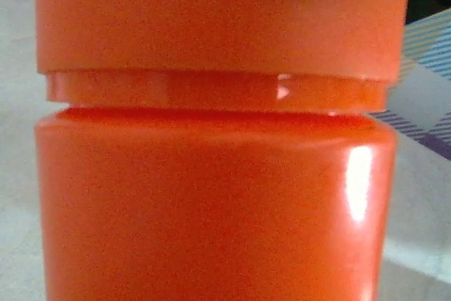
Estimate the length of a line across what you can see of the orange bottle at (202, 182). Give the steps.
Actual span ~ 5.4 cm
Edges: (39, 182), (390, 182)
Apparent span = 390 - 39 = 351 px
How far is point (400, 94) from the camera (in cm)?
61.2
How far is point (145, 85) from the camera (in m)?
0.050
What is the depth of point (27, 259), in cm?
30.0
